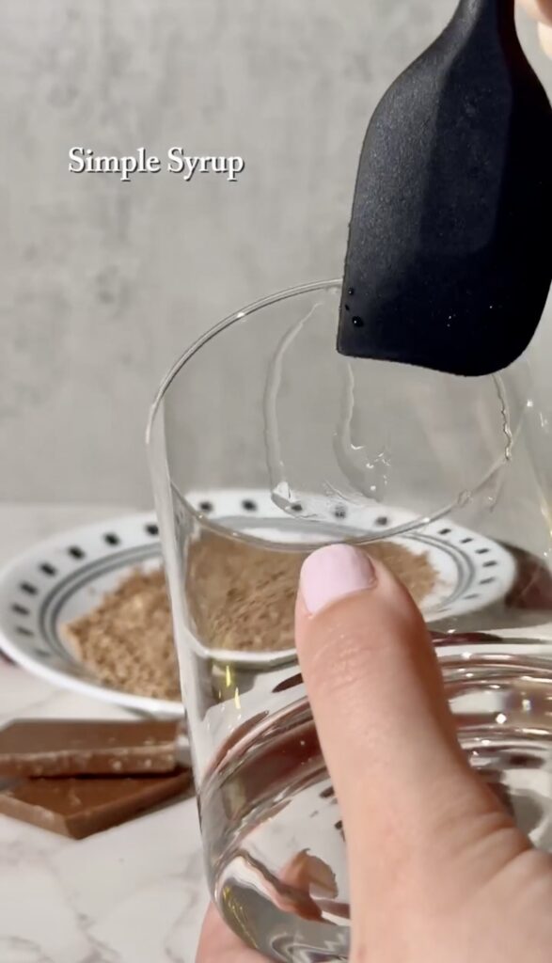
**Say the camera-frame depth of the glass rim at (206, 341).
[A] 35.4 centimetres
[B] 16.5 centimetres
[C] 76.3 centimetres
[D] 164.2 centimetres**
[A] 35.4 centimetres

